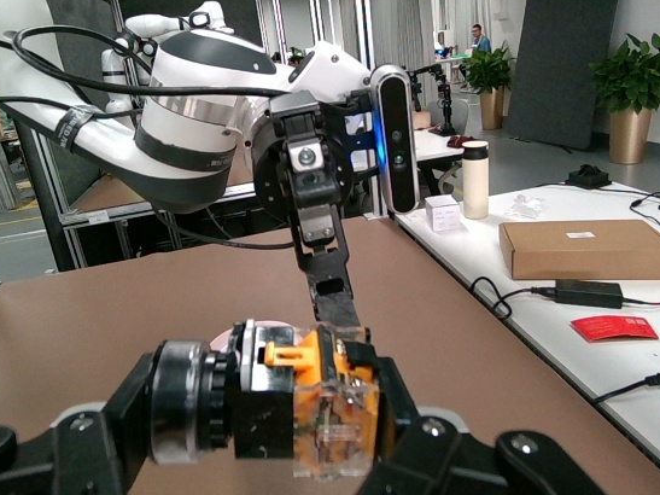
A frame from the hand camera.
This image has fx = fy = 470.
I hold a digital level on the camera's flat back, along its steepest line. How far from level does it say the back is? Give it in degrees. 66
